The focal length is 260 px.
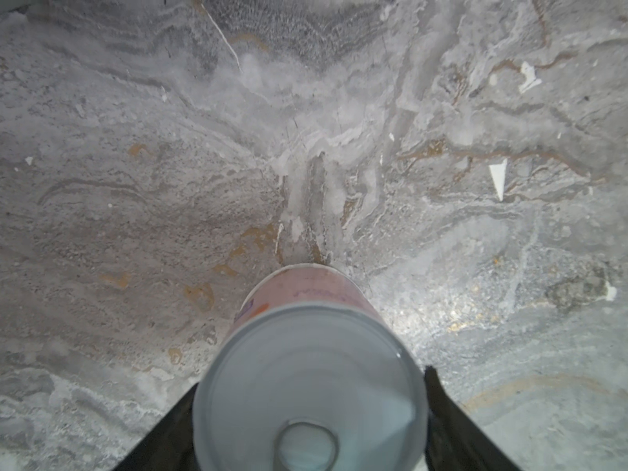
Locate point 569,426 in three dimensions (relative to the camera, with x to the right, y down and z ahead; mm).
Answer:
(154, 108, 158)

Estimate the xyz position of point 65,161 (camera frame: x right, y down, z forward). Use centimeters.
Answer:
(-12.2, -3.4, 12.9)

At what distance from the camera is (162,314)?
0.452ft

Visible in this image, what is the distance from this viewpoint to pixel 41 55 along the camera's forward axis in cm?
12.5

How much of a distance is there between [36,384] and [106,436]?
0.147 feet

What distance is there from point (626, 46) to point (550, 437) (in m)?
0.207

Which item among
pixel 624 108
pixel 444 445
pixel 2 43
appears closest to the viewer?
pixel 444 445

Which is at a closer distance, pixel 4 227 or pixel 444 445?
pixel 444 445

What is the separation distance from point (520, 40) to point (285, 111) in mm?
124

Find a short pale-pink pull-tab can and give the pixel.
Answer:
[309, 367]

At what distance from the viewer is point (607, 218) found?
0.149 m

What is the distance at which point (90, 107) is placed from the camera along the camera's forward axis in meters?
0.128

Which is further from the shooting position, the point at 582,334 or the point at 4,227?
the point at 582,334

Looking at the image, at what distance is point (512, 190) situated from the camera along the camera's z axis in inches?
5.67

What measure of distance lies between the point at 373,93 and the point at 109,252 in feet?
0.504

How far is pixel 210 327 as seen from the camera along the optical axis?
0.140 m

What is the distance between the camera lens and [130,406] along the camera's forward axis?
0.140m

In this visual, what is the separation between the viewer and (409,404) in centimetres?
7.3
